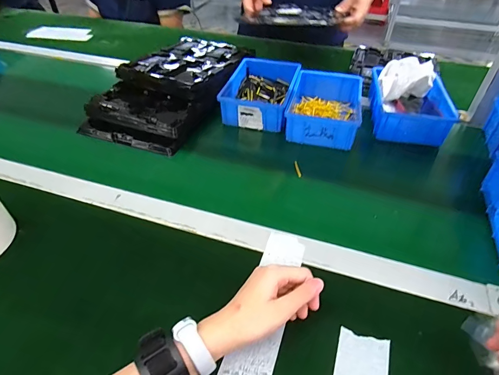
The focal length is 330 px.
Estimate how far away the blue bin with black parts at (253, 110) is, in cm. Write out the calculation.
Opposite edges: (217, 95), (290, 95)
Actual span ≈ 16.2 cm
Span in the image = 290 - 217 = 73 px
Distance = focal length * actual span / span in the image = 330 * 16.2 / 73 = 73.2 cm
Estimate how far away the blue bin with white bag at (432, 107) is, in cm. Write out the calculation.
Opposite edges: (370, 108), (456, 109)
Actual span ≈ 17.6 cm
Span in the image = sqrt((456 - 370)^2 + (109 - 108)^2) = 86 px
Distance = focal length * actual span / span in the image = 330 * 17.6 / 86 = 67.5 cm
